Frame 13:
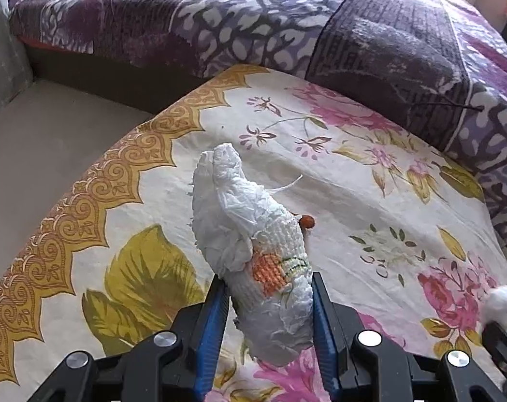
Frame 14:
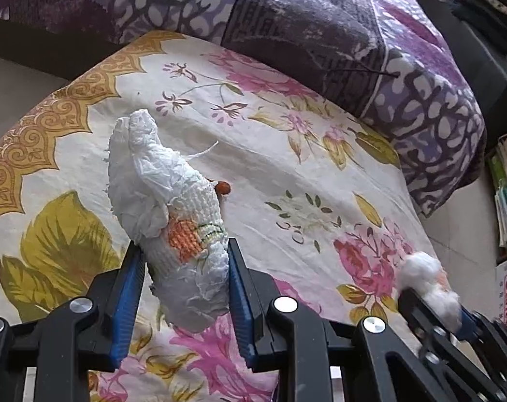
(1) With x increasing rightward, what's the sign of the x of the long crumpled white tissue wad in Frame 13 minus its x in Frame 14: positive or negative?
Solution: positive
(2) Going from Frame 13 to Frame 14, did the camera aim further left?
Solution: no
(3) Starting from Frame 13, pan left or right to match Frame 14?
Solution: right
